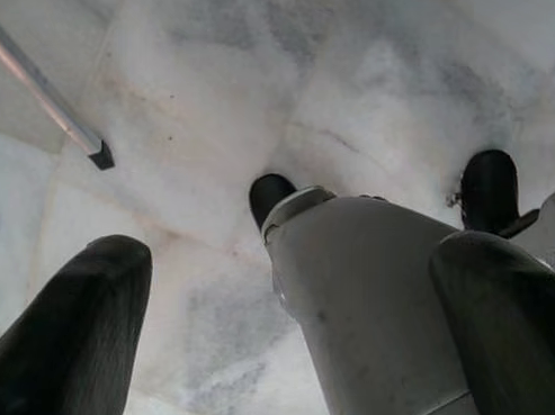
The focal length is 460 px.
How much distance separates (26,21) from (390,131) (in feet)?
1.668

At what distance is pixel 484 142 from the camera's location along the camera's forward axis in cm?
61.2

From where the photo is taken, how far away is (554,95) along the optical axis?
0.603 m

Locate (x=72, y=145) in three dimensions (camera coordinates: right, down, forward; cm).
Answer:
(-28.1, -8.5, 61.9)

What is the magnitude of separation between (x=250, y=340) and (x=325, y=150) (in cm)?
28.6

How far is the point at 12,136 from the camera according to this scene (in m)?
0.618

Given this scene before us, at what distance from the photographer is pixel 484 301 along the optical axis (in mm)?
80

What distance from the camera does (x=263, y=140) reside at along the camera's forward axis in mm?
617

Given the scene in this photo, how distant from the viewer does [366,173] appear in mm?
620

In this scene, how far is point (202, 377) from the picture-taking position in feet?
2.123

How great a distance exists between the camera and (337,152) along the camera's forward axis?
618 mm

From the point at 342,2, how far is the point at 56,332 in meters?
0.618

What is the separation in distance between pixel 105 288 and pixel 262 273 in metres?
0.563

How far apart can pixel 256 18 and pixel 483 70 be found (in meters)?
0.303

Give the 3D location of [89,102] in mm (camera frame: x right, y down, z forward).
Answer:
(-255, -142, 615)

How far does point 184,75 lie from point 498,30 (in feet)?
1.344

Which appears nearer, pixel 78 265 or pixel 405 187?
pixel 78 265

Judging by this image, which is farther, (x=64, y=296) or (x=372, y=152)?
(x=372, y=152)

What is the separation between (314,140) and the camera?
617mm

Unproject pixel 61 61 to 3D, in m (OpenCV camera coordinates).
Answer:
(-0.291, -0.197, 0.611)
